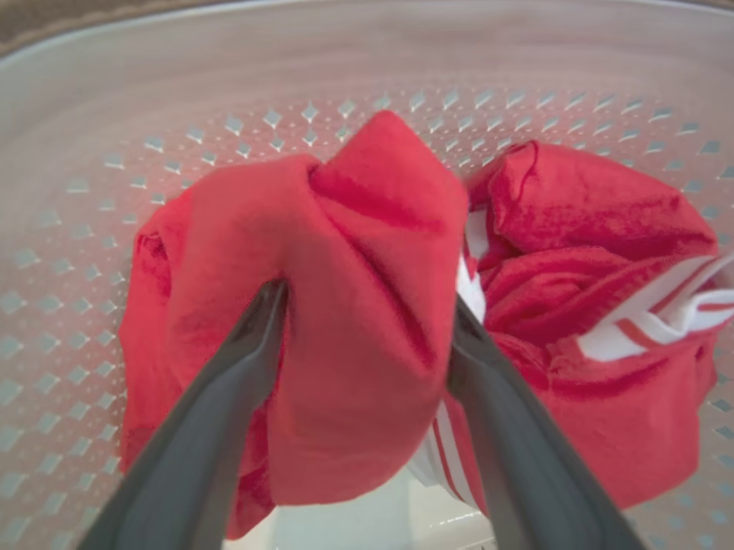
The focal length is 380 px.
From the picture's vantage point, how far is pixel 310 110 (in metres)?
0.118

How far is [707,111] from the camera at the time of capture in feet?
0.412

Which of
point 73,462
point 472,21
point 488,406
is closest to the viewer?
point 488,406

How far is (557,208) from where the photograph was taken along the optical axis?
0.135m

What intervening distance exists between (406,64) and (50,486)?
17.2cm

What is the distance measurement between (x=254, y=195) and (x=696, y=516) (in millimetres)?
227

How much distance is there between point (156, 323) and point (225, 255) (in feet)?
0.202

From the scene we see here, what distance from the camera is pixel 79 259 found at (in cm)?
12.5

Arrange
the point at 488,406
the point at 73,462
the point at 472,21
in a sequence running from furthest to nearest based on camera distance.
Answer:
the point at 73,462, the point at 472,21, the point at 488,406

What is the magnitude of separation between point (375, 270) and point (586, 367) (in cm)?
7.1

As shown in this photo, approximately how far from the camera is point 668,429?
11.3cm

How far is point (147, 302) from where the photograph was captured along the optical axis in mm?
141

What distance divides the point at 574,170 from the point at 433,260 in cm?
8.7

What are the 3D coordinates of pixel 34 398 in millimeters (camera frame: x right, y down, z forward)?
(-104, 39, 114)

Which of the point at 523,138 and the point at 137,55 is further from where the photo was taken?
the point at 523,138

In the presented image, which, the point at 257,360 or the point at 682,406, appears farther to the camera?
the point at 682,406

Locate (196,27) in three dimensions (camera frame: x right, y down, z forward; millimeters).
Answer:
(-39, -56, 81)

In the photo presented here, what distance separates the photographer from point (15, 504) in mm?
104

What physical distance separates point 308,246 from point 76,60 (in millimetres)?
66

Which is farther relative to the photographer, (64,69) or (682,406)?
(682,406)

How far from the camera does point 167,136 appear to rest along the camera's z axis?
11.0 centimetres

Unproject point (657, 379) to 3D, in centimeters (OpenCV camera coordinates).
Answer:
(8.6, 3.1, 10.8)

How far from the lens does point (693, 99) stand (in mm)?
125
